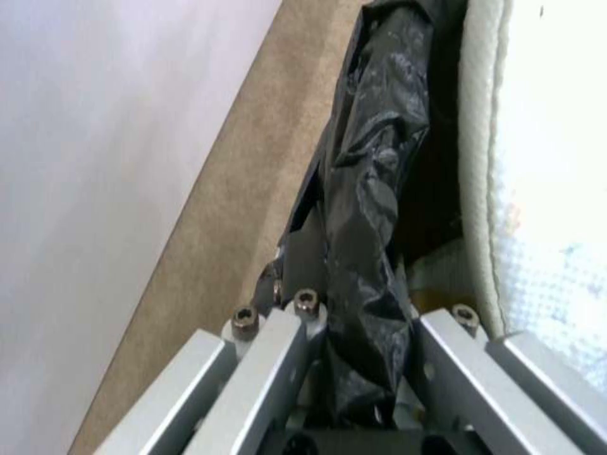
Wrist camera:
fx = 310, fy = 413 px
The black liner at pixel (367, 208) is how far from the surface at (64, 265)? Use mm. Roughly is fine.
about 319 millimeters
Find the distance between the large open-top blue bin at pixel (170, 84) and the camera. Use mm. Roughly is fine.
This photo doesn't show any large open-top blue bin.
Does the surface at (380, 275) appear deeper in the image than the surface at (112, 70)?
no
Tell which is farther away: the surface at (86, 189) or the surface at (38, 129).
the surface at (86, 189)
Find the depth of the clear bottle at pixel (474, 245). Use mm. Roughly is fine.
I don't see any clear bottle in this image.
